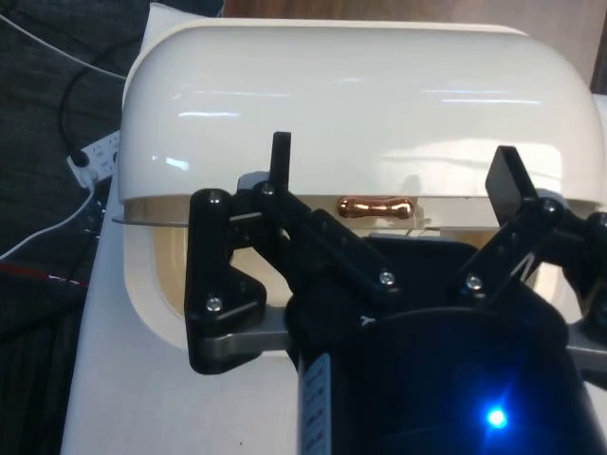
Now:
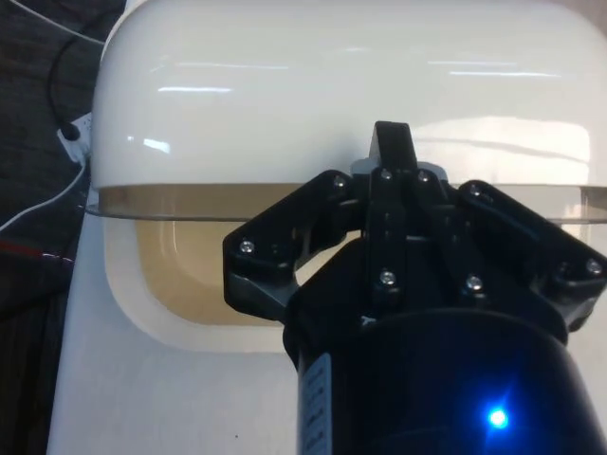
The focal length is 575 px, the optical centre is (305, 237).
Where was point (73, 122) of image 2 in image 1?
[83, 149]
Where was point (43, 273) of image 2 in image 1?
[50, 295]
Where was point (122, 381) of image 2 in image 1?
[133, 390]
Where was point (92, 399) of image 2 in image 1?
[104, 407]
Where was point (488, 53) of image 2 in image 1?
[469, 83]
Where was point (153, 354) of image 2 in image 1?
[162, 363]
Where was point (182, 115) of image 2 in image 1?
[200, 136]
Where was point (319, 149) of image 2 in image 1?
[320, 165]
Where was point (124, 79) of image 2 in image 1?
[150, 105]
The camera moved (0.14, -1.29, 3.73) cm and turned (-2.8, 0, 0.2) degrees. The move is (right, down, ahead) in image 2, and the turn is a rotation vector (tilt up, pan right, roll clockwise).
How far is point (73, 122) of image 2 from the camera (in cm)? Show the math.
Same point in image 1: (83, 149)
Lens distortion: small
Without the rotation = (83, 149) rotated by (2.8, 0, -0.2) degrees = (81, 121)
Shift in x = 81 - 73 = 8 px, too small to triangulate
Depth by eye ≈ 132.6 cm
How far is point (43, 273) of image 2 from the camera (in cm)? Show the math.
Same point in image 1: (50, 295)
Lens distortion: small
Without the rotation = (50, 295) rotated by (2.8, 0, -0.2) degrees = (51, 268)
Shift in x = 51 - 43 = 8 px, too small to triangulate
Depth by eye ≈ 136.7 cm
